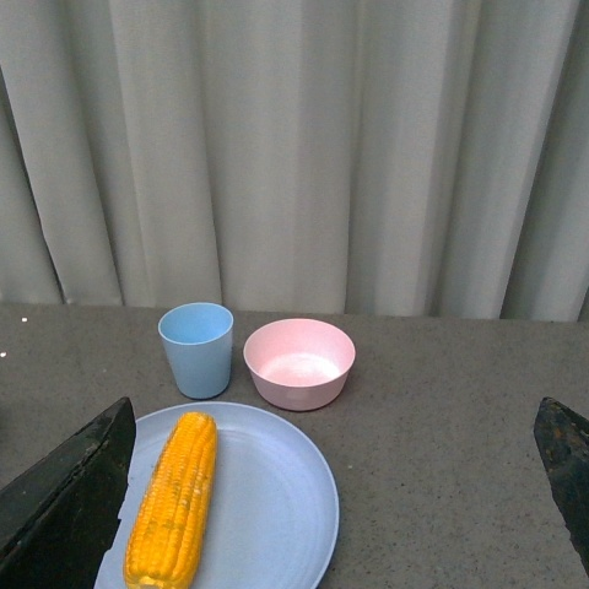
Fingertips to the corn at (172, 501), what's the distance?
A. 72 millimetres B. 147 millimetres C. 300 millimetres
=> C. 300 millimetres
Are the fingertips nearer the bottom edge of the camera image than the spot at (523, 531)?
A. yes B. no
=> B. no
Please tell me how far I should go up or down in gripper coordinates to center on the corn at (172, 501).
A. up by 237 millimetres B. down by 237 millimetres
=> B. down by 237 millimetres
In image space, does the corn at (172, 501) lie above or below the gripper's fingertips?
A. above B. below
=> B. below
